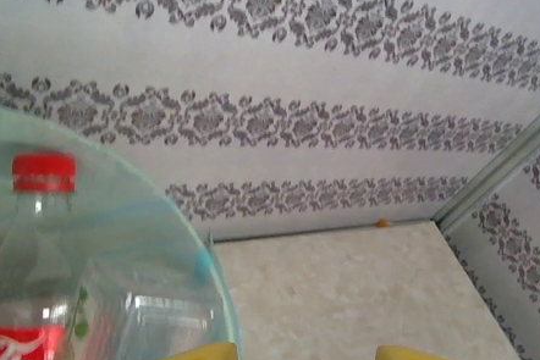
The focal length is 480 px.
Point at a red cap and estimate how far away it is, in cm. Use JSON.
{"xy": [38, 172], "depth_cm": 24.7}
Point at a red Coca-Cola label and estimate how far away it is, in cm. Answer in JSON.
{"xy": [16, 353], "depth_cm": 22.3}
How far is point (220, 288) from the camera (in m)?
0.24
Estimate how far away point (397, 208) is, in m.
0.84
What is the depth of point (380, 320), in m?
0.69
